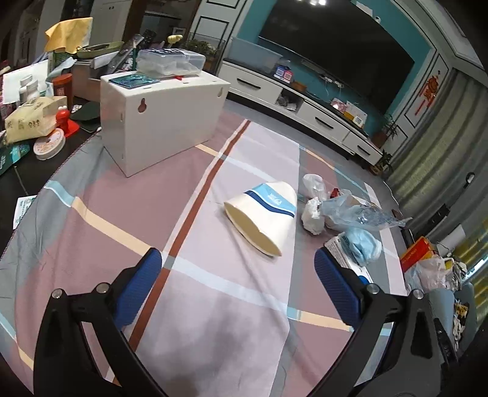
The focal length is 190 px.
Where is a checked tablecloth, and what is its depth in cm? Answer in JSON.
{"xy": [122, 213], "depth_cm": 19.2}
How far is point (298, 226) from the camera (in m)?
0.287
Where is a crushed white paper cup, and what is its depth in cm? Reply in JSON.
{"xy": [264, 213], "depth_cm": 22.7}
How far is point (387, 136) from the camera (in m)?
1.750
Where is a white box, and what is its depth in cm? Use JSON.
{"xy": [162, 116], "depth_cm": 20.5}
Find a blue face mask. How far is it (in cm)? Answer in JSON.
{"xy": [363, 245], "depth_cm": 23.4}
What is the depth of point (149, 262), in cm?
9.1
